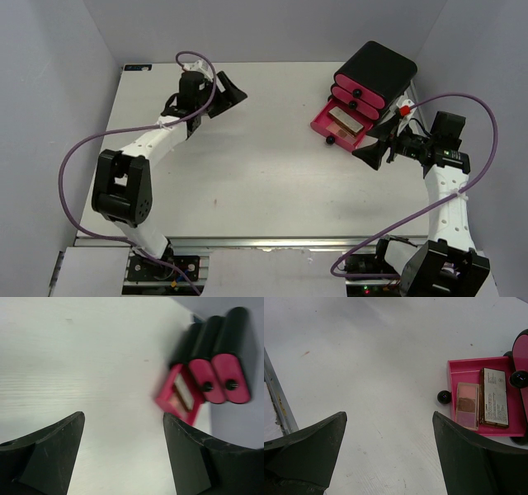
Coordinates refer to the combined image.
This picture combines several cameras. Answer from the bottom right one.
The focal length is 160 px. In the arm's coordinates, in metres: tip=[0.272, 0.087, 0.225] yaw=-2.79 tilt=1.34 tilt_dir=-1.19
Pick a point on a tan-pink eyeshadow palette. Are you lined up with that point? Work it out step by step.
Tan-pink eyeshadow palette: at (467, 405)
Spot straight below the gripper: (404, 450)
Error right in the image ≈ 0.136 m
Error up in the image ≈ 0.085 m
Image right, in the arm's axes = (cos(yaw), sin(yaw)) = (cos(-2.79), sin(-2.79)) = (-0.939, -0.344)
Image up, in the arm's axes = (-sin(yaw), cos(yaw)) = (0.344, -0.939)
Move = error right × image right + error up × image up = 0.136 × (-0.939, -0.344) + 0.085 × (0.344, -0.939) = (-0.098, -0.127) m
Goal = tip + move = (0.272, 0.087) + (-0.098, -0.127) = (0.174, -0.040) m
Distance to move = √((-0.098)² + (-0.127)²) = 0.160 m
Lined up (within 0.02 m)? 0.160 ≥ 0.02, so no
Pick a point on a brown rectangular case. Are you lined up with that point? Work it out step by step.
Brown rectangular case: at (494, 397)
Spot straight below the gripper: (404, 450)
Error right in the image ≈ 0.188 m
Error up in the image ≈ 0.096 m
Image right, in the arm's axes = (cos(yaw), sin(yaw)) = (cos(-2.79), sin(-2.79)) = (-0.939, -0.344)
Image up, in the arm's axes = (-sin(yaw), cos(yaw)) = (0.344, -0.939)
Move = error right × image right + error up × image up = 0.188 × (-0.939, -0.344) + 0.096 × (0.344, -0.939) = (-0.144, -0.155) m
Goal = tip + move = (0.272, 0.087) + (-0.144, -0.155) = (0.128, -0.068) m
Distance to move = √((-0.144)² + (-0.155)²) = 0.212 m
Lined up (within 0.02 m)? 0.212 ≥ 0.02, so no
